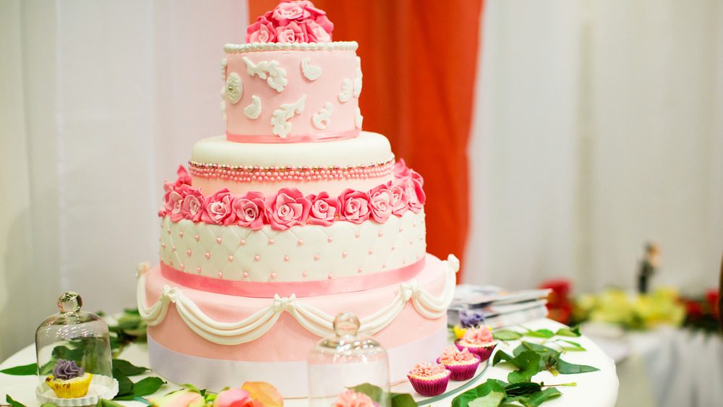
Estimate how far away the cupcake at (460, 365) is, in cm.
216.4
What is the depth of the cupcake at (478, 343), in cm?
237.7
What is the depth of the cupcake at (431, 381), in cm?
203.3
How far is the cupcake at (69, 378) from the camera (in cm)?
200.4
